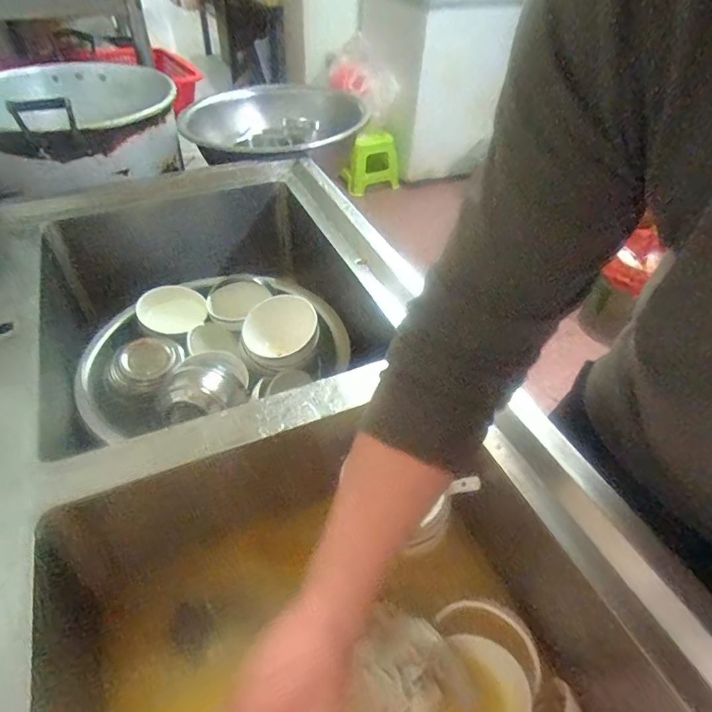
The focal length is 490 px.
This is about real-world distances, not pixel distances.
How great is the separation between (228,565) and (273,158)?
2.475ft

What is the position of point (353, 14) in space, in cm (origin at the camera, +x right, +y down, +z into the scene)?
(-1.4, -164.8, 235.7)

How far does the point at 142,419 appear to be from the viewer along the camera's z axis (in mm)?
629

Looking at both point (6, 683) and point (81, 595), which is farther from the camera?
point (81, 595)

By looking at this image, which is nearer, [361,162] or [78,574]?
[78,574]

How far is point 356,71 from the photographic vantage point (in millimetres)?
2497

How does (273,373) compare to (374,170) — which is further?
(374,170)

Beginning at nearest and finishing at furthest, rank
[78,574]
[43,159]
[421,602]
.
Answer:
[78,574] → [421,602] → [43,159]

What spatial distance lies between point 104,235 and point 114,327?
0.183 meters

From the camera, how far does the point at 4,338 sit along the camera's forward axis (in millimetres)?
615

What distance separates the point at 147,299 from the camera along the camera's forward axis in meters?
0.809

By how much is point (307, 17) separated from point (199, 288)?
6.280 feet

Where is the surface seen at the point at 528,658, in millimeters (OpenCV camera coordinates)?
(168, 296, 477)

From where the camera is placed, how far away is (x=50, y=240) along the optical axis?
32.31 inches

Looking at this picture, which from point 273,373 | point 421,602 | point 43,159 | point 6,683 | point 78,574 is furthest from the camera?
point 43,159

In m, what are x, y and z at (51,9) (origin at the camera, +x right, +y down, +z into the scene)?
(-0.645, -0.734, 1.034)

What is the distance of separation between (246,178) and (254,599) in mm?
716

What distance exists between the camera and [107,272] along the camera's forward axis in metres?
0.849

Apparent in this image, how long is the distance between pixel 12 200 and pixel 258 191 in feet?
1.314

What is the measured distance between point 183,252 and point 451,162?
84.46 inches

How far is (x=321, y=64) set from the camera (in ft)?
7.866

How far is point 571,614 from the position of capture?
0.488 m

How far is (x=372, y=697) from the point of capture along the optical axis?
1.532ft
